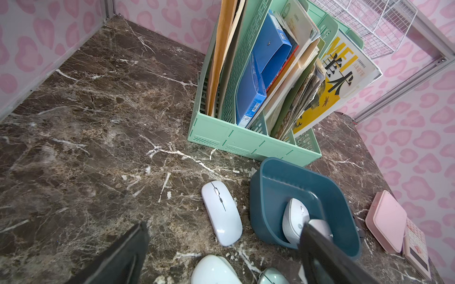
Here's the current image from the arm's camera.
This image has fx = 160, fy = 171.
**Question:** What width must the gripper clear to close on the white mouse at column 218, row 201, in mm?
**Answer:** ~54 mm

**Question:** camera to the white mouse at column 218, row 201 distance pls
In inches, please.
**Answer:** ~11.8 in

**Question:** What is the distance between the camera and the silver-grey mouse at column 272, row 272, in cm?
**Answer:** ~28.5 cm

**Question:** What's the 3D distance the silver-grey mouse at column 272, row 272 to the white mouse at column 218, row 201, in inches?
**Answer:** ~5.9 in

